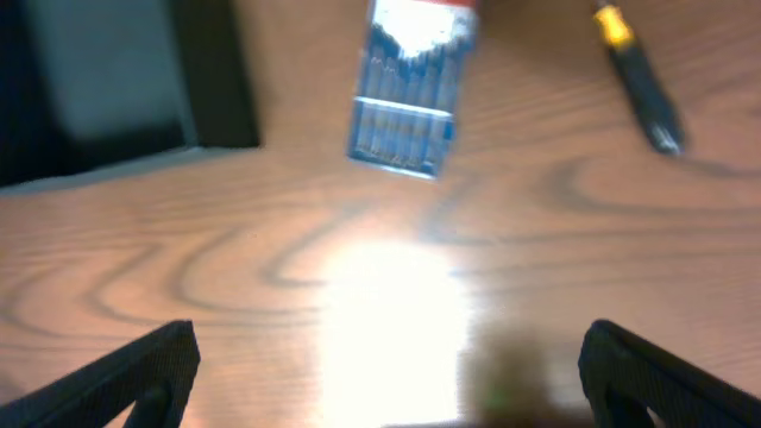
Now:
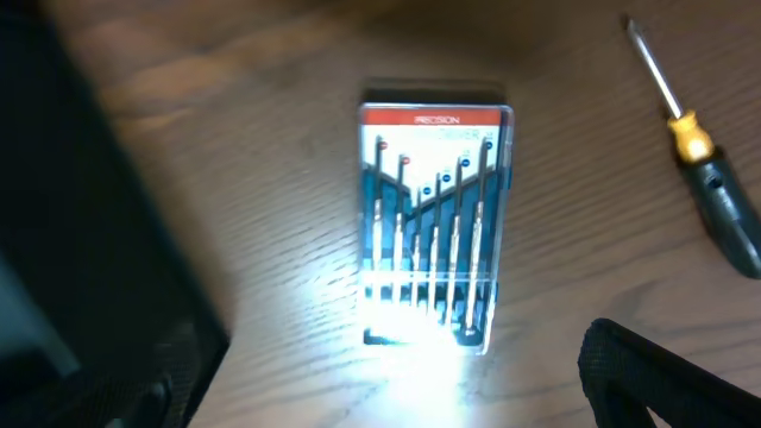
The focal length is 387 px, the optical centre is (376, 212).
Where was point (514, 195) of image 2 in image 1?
[481, 65]
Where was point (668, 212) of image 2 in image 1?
[605, 97]
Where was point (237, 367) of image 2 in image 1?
[262, 172]
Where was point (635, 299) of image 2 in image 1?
[573, 171]
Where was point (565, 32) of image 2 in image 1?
out of view
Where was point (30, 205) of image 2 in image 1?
out of view
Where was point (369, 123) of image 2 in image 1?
out of view
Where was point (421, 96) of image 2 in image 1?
out of view
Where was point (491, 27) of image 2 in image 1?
out of view
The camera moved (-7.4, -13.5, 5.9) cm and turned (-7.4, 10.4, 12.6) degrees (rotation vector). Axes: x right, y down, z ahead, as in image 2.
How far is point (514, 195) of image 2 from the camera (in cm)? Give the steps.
Same point in image 1: (481, 65)
Lens distortion: small
Corrected for the turn = (481, 65) rotated by (7.4, -10.4, -12.6) degrees = (372, -3)
Shift in y = -3 - 195 = -198 px
Pixels from centre = -3 - 212 = -215 px
Depth = (focal length * move down - pixels from centre * move ahead) / shift = (387 * (-13.5) - (-215) * 5.9) / (-198) = (-5224.5 - (-1268.5)) / (-198) = -3956 / (-198) = 20.0 cm
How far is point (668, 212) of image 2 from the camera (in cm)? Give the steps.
Same point in image 1: (605, 97)
Lens distortion: small
Corrected for the turn = (605, 97) rotated by (7.4, -10.4, -12.6) degrees = (494, 13)
Shift in y = 13 - 212 = -199 px
Pixels from centre = 13 - 212 = -199 px
Depth = (focal length * move down - pixels from centre * move ahead) / shift = (387 * (-13.5) - (-199) * 5.9) / (-199) = (-5224.5 - (-1174.1)) / (-199) = -4050.4 / (-199) = 20.4 cm
